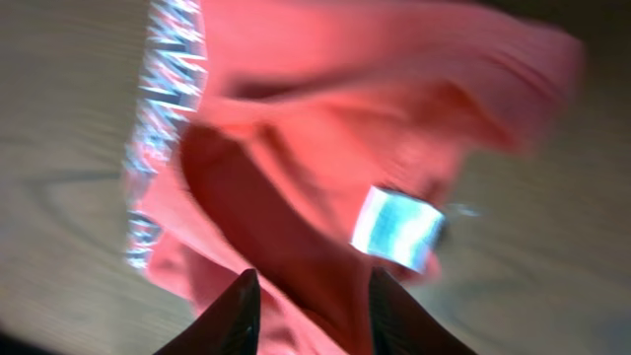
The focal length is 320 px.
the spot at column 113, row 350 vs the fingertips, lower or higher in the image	lower
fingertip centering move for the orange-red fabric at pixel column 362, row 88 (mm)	28 to the right, 41 up
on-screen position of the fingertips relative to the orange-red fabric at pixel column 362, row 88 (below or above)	below
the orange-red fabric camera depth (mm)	182
